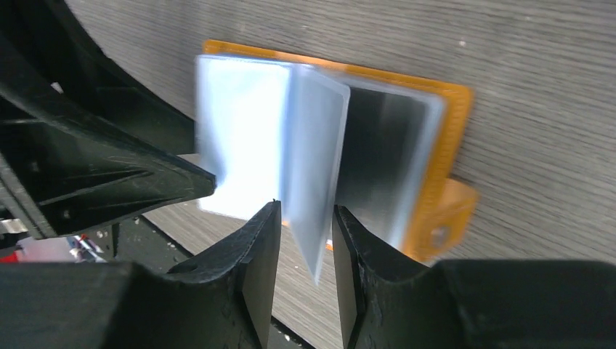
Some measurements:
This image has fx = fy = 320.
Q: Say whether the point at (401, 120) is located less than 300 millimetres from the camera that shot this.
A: yes
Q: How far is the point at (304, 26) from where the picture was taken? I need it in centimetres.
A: I'd say 16.3 centimetres.
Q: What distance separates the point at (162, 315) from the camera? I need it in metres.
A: I'd say 0.040 metres.
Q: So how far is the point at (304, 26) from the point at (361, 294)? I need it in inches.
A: Estimated: 5.6 inches.
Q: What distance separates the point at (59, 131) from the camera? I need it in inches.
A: 5.4 inches.
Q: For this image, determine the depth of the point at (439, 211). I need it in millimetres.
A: 147 millimetres from the camera.
